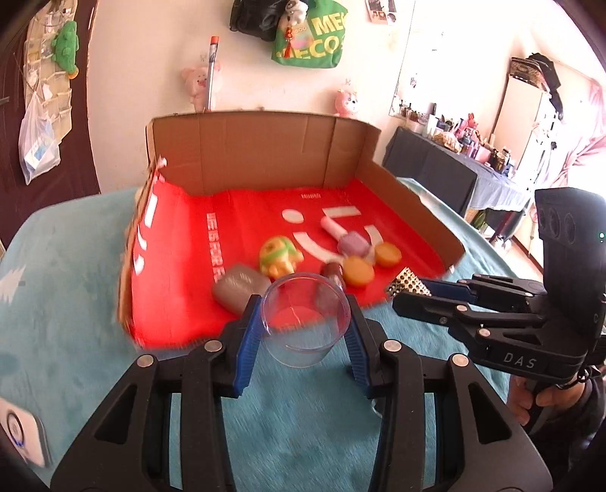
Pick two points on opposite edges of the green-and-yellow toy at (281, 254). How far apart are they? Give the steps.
Physical span ≈ 4.3 cm
Edge pixels: (263, 273), (293, 243)
Span in the image = √((293 - 263)² + (273 - 243)²) = 42 px
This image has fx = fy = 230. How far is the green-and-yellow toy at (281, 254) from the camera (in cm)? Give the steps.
Depth = focal length × physical span / span in the image = 230 × 4.3 / 42 = 23.5 cm
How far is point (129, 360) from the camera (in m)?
0.146
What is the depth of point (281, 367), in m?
0.179
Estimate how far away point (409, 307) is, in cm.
14.0
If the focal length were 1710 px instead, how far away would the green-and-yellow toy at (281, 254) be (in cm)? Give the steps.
Depth = focal length × physical span / span in the image = 1710 × 4.3 / 42 = 175.1 cm
